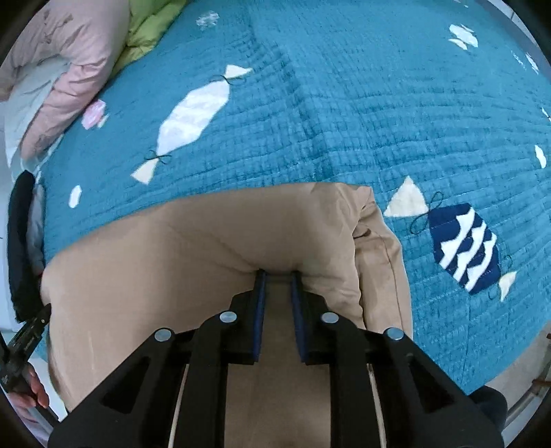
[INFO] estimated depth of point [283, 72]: 17.3 cm
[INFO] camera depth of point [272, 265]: 11.2 cm
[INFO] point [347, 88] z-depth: 15.8 cm
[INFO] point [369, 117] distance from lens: 15.1 cm
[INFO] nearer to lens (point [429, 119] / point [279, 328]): point [279, 328]
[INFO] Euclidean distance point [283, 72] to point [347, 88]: 6.5 cm
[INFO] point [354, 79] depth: 15.9 cm
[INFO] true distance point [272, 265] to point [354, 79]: 18.4 cm
